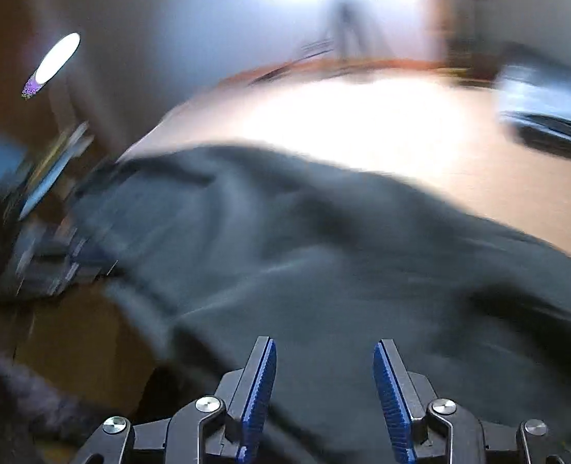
Estimate the camera's range to the spot at (486, 71). Use mm. Don't use digits. four hundred five millimetres
Judging from the image, how far is the spot at (475, 142) from the spot at (330, 12) (mm)? Don't use digits. three hundred fifty-six millimetres
From where this photo was taken, how far away is the spot at (356, 232) (mm)? Don't use digits. two hundred sixty millimetres
Work out how far the spot at (146, 31) is from the camera's viewpoint. Use mm. Don't use digits. eight hundred forty millimetres
Work out which of the spot at (201, 204) and the spot at (330, 12) is closer to the camera. the spot at (201, 204)
How far is the spot at (486, 71) located from the spot at (146, 31) (mm)? Don't use digits. nine hundred ninety-two millimetres
what depth is the spot at (392, 275) at
Use mm. Don't use digits. two hundred twenty millimetres
